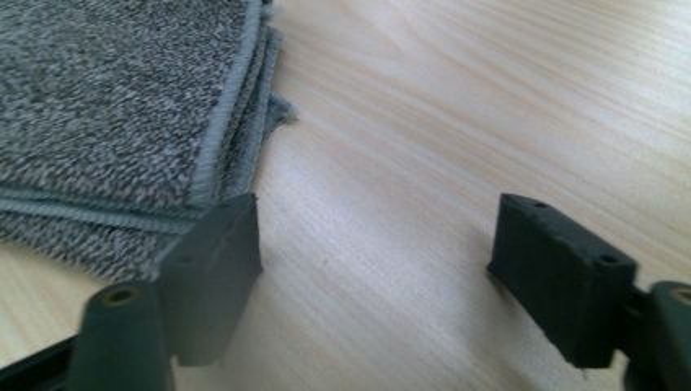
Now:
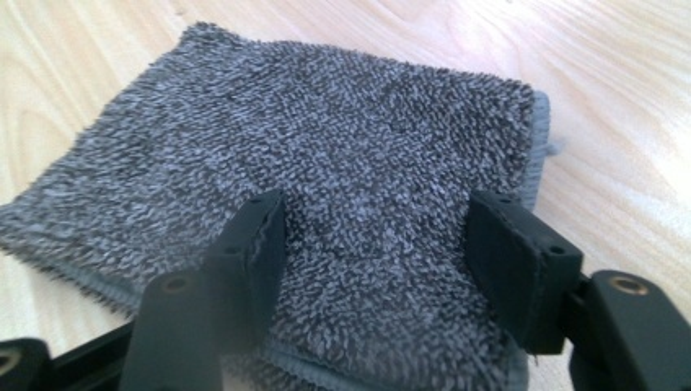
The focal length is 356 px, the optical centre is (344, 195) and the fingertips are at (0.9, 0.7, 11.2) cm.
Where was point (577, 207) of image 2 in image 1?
[322, 74]
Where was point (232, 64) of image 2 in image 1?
out of view
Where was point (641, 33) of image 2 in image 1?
out of view
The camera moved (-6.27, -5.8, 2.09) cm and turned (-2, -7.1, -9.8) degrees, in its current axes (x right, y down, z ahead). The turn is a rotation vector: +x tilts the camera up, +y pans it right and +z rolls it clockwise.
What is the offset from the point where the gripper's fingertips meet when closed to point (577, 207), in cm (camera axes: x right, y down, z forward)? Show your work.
Same point in image 1: (322, 74)
Lens distortion: small
Corrected for the turn = (322, 74) rotated by (2, 7.1, 9.8) degrees = (388, 61)
Disparity in x = 388 - 577 = -189 px
Pixels from centre = 388 - 344 = 44 px
Depth = (focal length * move right - pixels from centre * move ahead) / disparity = (356 * (-6.27) - 44 * 2.09) / (-189) = (-2232.12 - 91.96) / (-189) = -2324.08 / (-189) = 12.3 cm
Right of the camera = (x - centre x) * depth / focal length = (577 - 344) * 12.3 / 356 = 8.1 cm
Down from the camera = (y - centre y) * depth / focal length = (207 - 195) * 12.3 / 356 = 0.4 cm
Offset = (right, down, depth) - fingertips = (8.1, 0.4, 12.3) - (0.9, 0.7, 11.2) = (7.2, -0.3, 1.1) cm
Between the fingers? no
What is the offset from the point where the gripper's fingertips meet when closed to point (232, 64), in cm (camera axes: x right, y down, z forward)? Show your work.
Same point in image 1: out of view, so can't triangulate
Estimated depth ≈ 12.6 cm
Right of the camera = (x - centre x) * depth / focal length = (232 - 344) * 12.6 / 356 = -4.0 cm
Down from the camera = (y - centre y) * depth / focal length = (64 - 195) * 12.6 / 356 = -4.6 cm
Offset = (right, down, depth) - fingertips = (-4.0, -4.6, 12.6) - (0.9, 0.7, 11.2) = (-4.9, -5.3, 1.4) cm
Between the fingers? no
